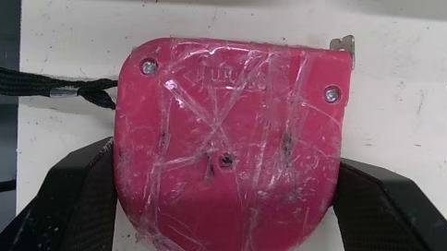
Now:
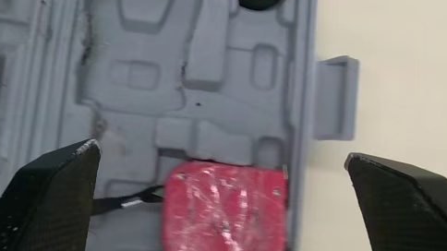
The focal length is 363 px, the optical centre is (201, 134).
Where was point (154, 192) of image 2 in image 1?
moved
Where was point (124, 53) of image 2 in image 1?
out of view
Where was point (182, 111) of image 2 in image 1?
out of view
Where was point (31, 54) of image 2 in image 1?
out of view
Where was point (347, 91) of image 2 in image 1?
out of view
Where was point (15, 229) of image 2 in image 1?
on the gripper
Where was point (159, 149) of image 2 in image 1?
out of view
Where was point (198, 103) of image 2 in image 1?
out of view
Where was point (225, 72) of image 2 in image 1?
out of view
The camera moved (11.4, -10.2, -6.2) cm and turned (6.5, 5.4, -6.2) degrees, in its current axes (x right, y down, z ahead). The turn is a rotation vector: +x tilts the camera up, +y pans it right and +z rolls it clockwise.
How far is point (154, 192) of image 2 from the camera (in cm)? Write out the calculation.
Match in image 1: it moved, so can't triangulate
Depth by eye ≈ 17.2 cm
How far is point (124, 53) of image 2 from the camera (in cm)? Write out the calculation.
Match in image 1: out of view, so can't triangulate
Depth by eye ≈ 18.3 cm
